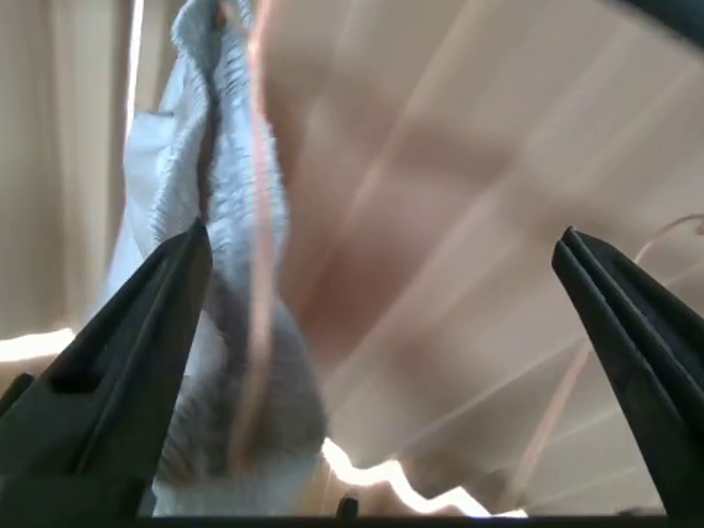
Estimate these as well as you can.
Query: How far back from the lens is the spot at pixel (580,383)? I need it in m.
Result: Roughly 0.718 meters from the viewpoint.
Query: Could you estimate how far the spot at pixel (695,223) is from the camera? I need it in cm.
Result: It's roughly 47.9 centimeters from the lens.
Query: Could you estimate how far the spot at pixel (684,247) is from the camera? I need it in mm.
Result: Depth: 503 millimeters.
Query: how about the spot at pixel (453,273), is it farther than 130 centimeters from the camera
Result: no
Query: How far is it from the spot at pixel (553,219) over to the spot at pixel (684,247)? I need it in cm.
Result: The distance is about 14.6 centimeters.
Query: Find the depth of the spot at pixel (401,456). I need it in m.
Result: It's 1.022 meters away.
